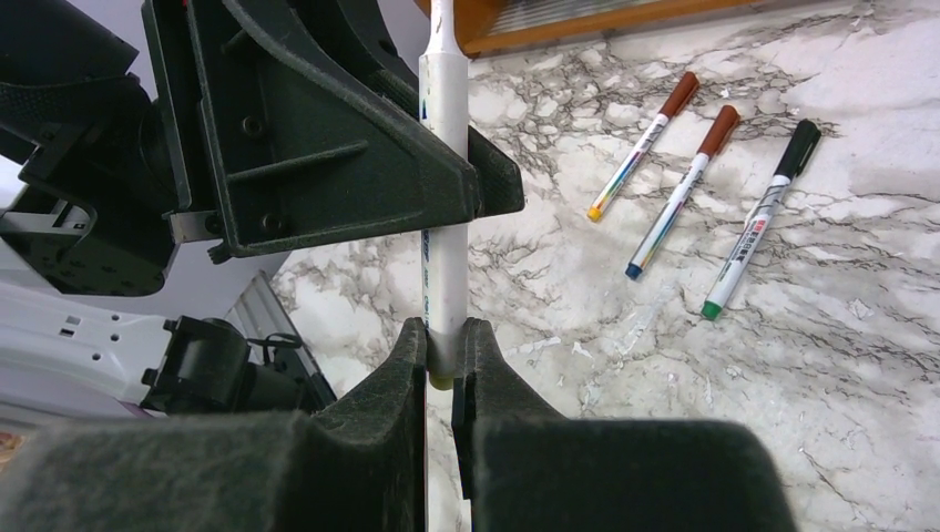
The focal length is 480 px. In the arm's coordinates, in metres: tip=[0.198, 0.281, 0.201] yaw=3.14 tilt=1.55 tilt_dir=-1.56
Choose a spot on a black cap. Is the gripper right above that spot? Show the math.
Black cap: at (804, 139)
Where the gripper would land: (659, 468)
Error right in the image ≈ 0.142 m
Error up in the image ≈ 0.167 m
Image right, in the arm's axes = (cos(yaw), sin(yaw)) = (cos(3.14), sin(3.14)) = (-1.000, 0.002)
Image up, in the arm's axes = (-sin(yaw), cos(yaw)) = (-0.002, -1.000)
Move = error right × image right + error up × image up = 0.142 × (-1.000, 0.002) + 0.167 × (-0.002, -1.000) = (-0.142, -0.167) m
Goal = tip + move = (0.198, 0.281) + (-0.142, -0.167) = (0.056, 0.114) m
Distance to move = √((-0.142)² + (-0.167)²) = 0.219 m
Lined up (within 0.02 m)? 0.219 ≥ 0.02, so no
